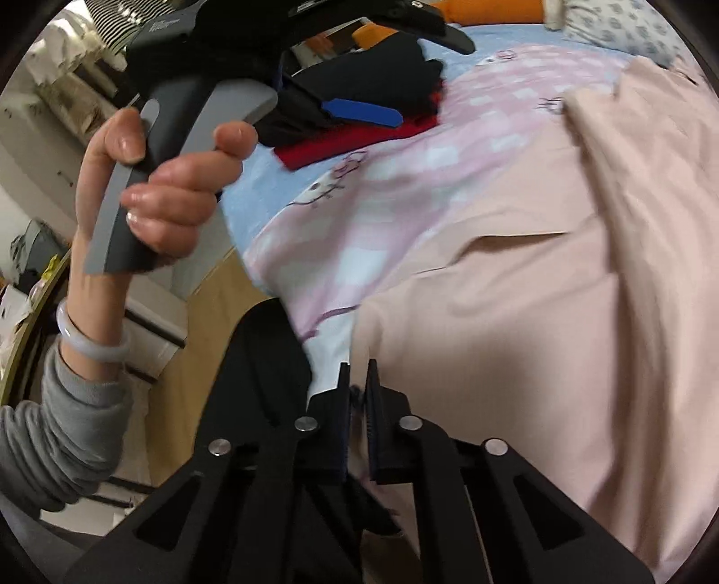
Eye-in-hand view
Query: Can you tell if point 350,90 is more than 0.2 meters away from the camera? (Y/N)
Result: Y
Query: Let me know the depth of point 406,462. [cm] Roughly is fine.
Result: 7 centimeters from the camera.
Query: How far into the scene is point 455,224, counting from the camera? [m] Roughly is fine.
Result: 0.19 meters.
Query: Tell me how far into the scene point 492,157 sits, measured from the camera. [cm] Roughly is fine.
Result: I'd say 23 centimeters.
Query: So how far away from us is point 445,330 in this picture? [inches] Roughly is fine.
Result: Somewhere near 6 inches.
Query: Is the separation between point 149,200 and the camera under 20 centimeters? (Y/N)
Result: Y
